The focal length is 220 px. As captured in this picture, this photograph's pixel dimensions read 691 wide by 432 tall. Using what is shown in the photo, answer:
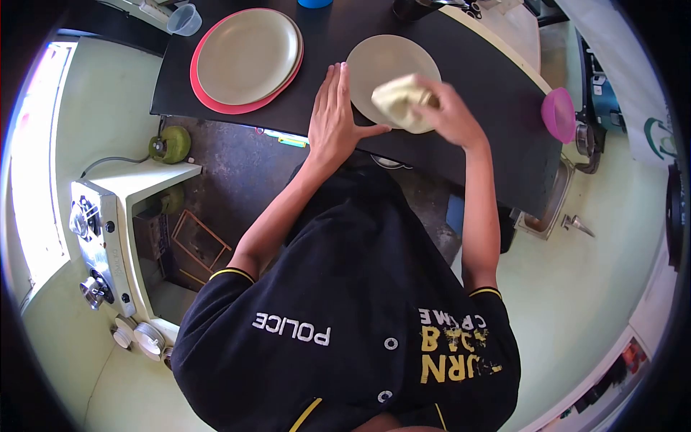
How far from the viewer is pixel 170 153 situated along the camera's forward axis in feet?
3.33

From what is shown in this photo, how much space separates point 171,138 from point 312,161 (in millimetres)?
1236

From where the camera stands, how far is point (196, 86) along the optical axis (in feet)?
0.93

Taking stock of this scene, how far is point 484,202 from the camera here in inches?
12.45

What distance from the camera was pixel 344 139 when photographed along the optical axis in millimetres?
367

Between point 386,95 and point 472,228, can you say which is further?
point 472,228

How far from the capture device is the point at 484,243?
0.33m

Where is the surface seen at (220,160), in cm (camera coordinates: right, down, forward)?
(-87.3, -38.0, 133.1)

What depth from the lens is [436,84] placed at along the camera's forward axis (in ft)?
0.85

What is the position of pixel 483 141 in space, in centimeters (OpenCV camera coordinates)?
(20.8, -11.1, 27.6)

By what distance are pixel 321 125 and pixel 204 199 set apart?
148.7 cm

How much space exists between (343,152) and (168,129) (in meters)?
1.35

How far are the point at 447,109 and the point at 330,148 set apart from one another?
0.664ft

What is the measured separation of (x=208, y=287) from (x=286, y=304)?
0.14 meters

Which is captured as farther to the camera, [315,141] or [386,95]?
[315,141]

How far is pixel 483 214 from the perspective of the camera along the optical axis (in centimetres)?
32.3

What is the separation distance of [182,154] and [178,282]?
1.28 metres

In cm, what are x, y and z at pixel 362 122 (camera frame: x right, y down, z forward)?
(3.0, -17.0, 38.0)

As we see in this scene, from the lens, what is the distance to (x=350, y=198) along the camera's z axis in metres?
0.41

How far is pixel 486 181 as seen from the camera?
29.9cm
